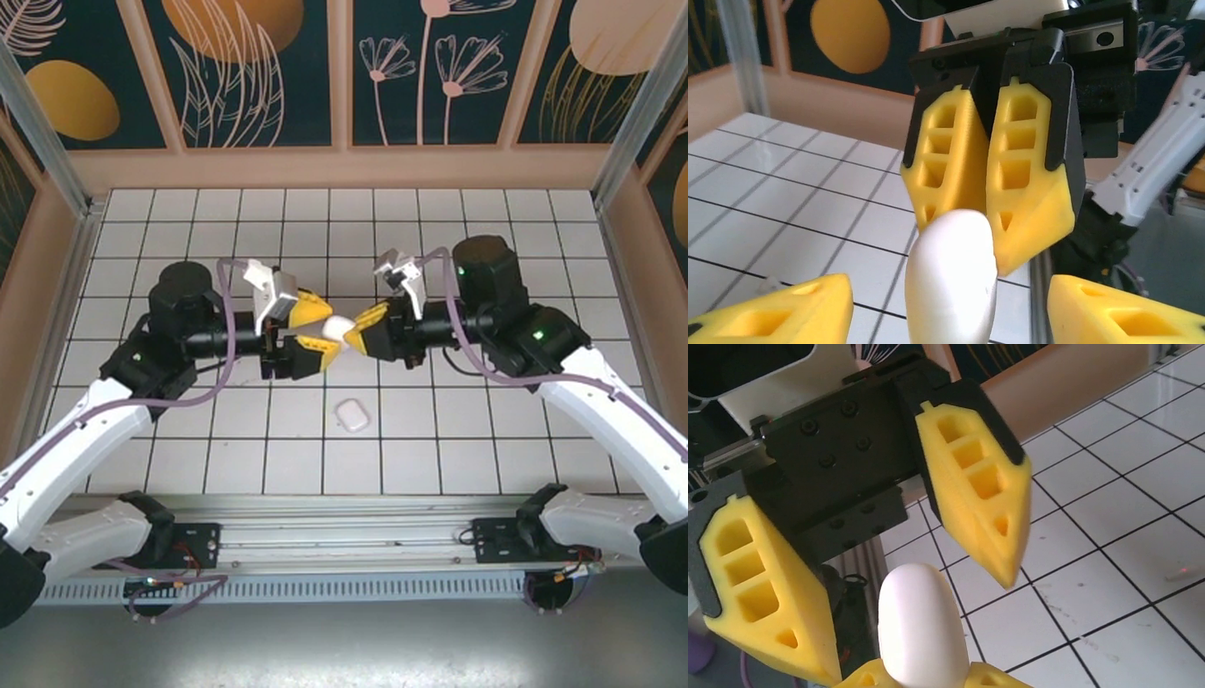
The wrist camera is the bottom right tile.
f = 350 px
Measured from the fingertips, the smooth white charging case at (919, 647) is 2.0 cm away.
